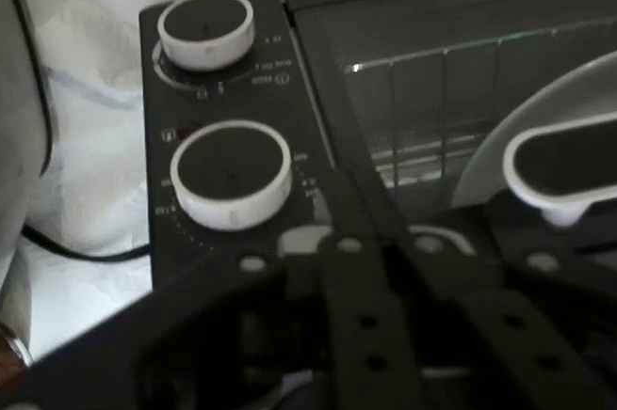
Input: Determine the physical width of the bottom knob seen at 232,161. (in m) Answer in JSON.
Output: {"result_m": 0.041}
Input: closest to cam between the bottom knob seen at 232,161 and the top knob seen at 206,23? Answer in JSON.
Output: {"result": "bottom knob"}
